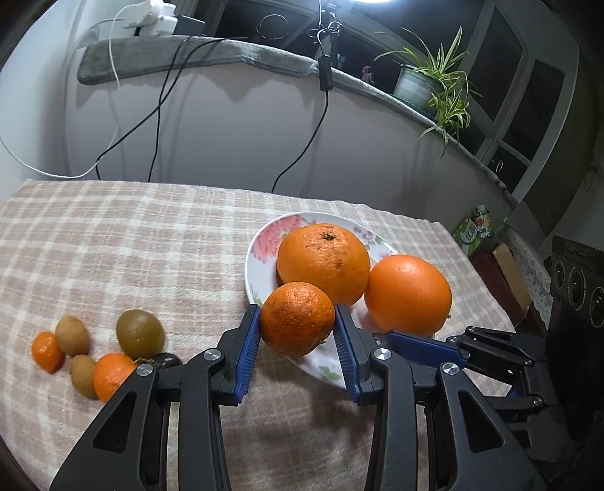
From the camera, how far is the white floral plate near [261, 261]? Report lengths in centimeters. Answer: 17.5 centimetres
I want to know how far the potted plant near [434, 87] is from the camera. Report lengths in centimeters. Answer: 37.5 centimetres
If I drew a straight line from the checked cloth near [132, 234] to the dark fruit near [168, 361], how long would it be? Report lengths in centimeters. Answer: 13.3 centimetres
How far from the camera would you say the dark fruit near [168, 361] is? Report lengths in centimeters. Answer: 10.6 centimetres
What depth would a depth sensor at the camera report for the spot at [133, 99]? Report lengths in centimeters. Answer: 25.7 centimetres
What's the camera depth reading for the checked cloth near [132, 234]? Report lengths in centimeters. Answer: 17.7 centimetres
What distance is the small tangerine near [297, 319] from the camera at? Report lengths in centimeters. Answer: 10.0 centimetres
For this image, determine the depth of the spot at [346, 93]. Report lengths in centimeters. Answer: 35.0 centimetres
